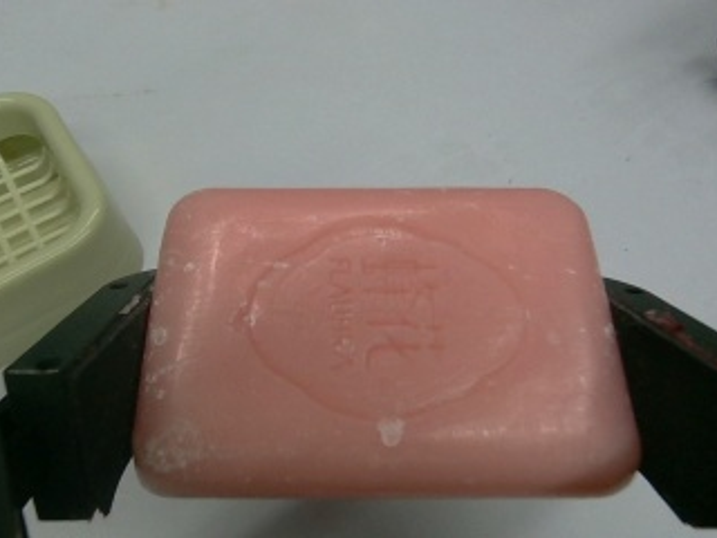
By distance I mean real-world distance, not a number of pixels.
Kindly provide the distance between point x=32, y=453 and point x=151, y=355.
Around 2.0 centimeters.

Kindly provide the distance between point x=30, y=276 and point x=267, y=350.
Around 10.3 centimeters.

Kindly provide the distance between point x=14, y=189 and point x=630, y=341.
Around 19.2 centimeters.

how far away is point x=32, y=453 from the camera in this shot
Around 6.0 centimeters.

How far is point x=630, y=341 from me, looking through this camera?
Around 7.8 centimeters.

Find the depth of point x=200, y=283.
Around 7.5 centimeters.

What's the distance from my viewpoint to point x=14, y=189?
Around 16.5 centimeters.

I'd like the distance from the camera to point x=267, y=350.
Around 7.1 centimeters.

